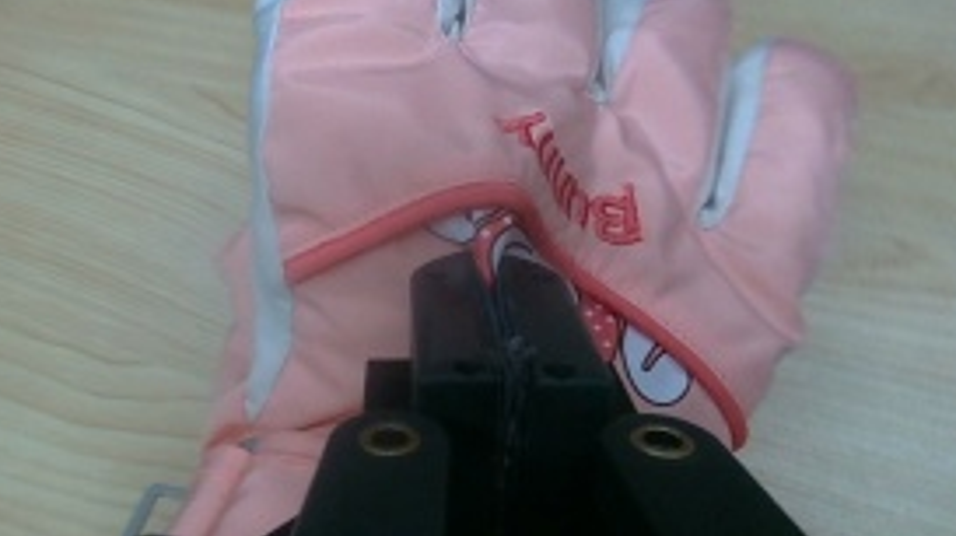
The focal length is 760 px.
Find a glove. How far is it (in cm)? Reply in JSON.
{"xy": [502, 113], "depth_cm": 12.4}
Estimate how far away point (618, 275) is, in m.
0.121
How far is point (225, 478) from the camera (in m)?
0.110
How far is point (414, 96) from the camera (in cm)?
12.0
